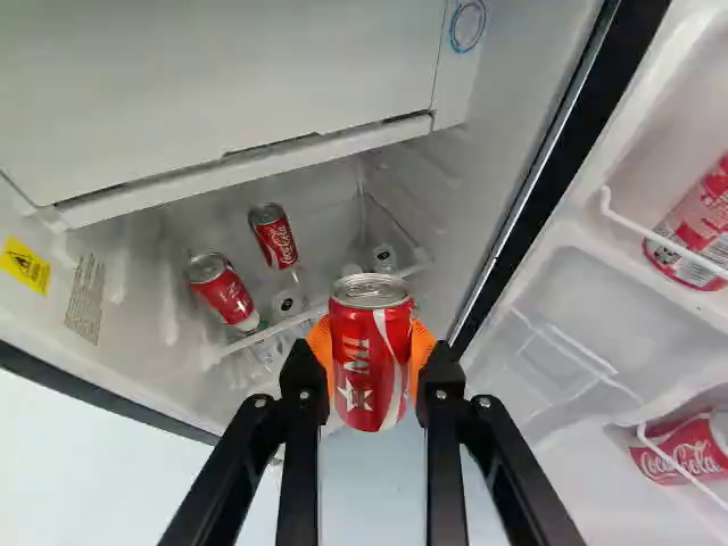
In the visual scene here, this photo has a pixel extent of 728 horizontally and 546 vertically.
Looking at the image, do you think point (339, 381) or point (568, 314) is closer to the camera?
point (339, 381)

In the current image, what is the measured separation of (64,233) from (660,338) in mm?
481

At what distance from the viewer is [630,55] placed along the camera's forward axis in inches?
7.04

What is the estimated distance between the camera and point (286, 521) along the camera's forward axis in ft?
0.262

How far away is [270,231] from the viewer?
1.371ft

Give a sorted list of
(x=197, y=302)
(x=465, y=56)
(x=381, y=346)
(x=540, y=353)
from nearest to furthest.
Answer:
(x=381, y=346)
(x=465, y=56)
(x=540, y=353)
(x=197, y=302)

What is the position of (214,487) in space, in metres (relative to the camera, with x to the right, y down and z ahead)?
(-0.053, 0.067, 0.088)

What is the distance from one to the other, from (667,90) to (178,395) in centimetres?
47.2

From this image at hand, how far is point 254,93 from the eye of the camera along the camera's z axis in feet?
0.642

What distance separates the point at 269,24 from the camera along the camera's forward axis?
17.2 cm

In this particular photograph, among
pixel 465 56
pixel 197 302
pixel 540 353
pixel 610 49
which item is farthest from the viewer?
pixel 197 302

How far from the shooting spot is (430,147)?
378 mm

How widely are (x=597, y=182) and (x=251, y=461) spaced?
0.847 ft

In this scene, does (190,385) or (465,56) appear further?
(190,385)

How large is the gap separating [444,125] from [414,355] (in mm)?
272

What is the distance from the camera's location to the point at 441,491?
88 millimetres

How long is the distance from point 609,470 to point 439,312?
12.73 inches

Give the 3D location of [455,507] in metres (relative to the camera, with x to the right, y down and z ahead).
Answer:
(0.025, 0.069, 0.084)

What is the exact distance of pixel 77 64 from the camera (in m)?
0.140

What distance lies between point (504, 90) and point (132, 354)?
423 millimetres

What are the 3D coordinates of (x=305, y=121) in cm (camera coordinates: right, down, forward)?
(-5.8, -13.8, 22.8)

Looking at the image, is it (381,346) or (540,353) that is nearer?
(381,346)

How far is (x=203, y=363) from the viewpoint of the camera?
1.237ft
